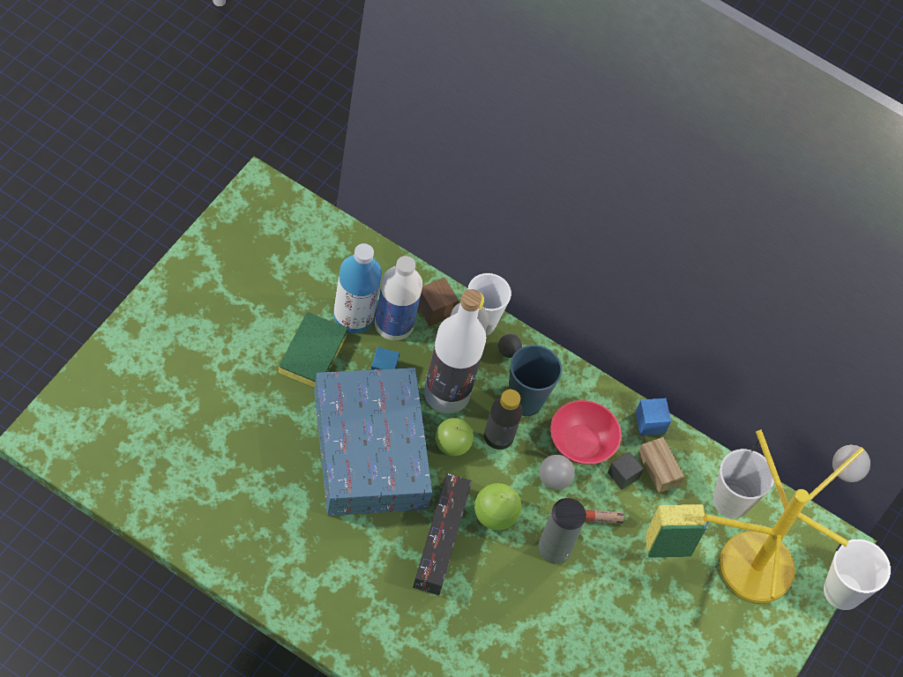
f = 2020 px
Operator: What is the depth value of the sponge located at (312, 349)?
A: 10.8 feet
B: 2.4 feet
C: 22.8 feet
D: 5.1 feet
Robot: A: 10.8 feet
Operator: Find the depth of the ball located at (854, 466).
A: 7.0 feet
B: 10.0 feet
C: 20.1 feet
D: 14.2 feet
Robot: B: 10.0 feet
Operator: 0.1 feet of clearance, enough for the sponge located at (312, 349)?
A: No
B: Yes
Robot: A: No
